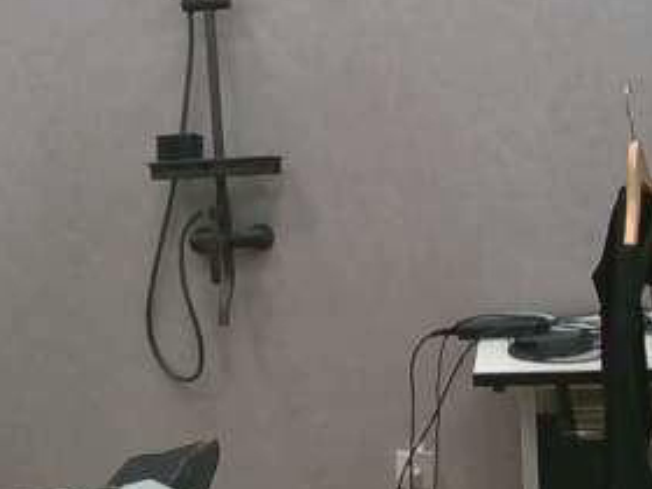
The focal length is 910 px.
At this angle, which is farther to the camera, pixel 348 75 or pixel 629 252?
pixel 348 75

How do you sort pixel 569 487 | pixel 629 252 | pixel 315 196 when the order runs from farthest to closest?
pixel 315 196 → pixel 569 487 → pixel 629 252

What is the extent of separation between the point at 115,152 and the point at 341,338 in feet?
2.21

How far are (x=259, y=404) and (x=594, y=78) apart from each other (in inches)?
41.26

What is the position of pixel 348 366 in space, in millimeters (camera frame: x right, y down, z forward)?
(52, 278, 2077)

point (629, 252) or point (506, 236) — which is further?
point (506, 236)

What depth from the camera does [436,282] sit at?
201.6cm

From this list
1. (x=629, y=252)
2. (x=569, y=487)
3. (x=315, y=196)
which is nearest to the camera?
(x=629, y=252)

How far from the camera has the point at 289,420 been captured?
83.36 inches

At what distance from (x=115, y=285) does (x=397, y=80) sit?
811mm

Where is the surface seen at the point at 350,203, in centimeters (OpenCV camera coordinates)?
(5.7, -9.1, 203.9)

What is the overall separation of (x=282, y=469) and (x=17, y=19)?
121.1 centimetres

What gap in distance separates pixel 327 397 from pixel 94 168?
75.4cm

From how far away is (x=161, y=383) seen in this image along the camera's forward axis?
2172mm

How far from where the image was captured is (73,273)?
2191mm

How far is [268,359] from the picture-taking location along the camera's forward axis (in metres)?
2.11

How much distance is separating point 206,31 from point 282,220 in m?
0.45

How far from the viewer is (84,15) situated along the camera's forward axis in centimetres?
212.4

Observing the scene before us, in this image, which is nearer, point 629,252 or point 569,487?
point 629,252

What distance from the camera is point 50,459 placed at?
2251mm

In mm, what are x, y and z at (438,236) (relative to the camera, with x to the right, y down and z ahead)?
(251, -19, 2005)

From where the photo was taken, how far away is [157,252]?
2.14 meters

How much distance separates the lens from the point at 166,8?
2083mm
